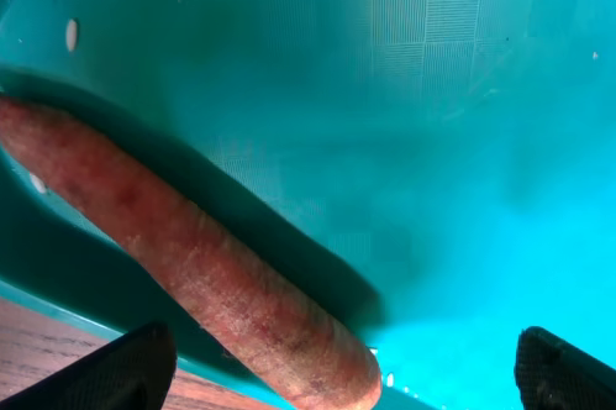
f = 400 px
Q1. Which direction, right or left, would a camera pan that heads away from the teal tray at 453,137?
A1. left

Q2. Which half of the picture would contain the part of the teal tray at 453,137, left or right, after a flip that keeps the left and right edges where they are?
A2. right

